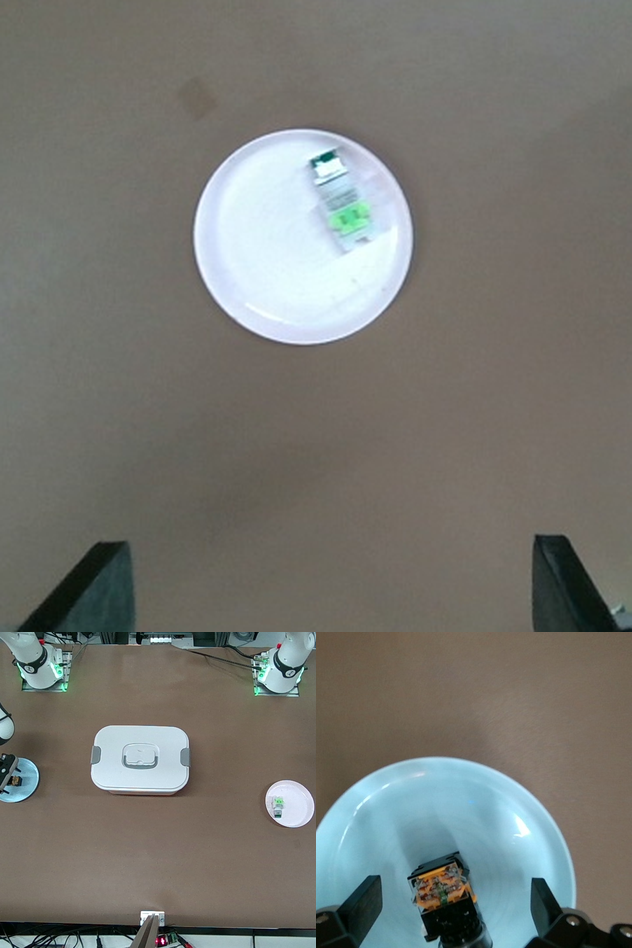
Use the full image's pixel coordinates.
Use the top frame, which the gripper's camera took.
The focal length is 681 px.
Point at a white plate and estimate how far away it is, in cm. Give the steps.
Pixel: (290, 281)
Edge pixels: (226, 160), (381, 315)
Size in pixels = √((381 − 226)² + (315 − 160)²) = 219 px
True size ≈ 18.8 cm
Depth = focal length × true size / size in pixels = 681 × 18.8 / 219 = 58.5 cm
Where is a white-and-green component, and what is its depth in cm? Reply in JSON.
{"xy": [340, 200], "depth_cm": 56.4}
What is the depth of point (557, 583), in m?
0.127
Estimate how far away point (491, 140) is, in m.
0.590
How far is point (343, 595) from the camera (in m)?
0.674
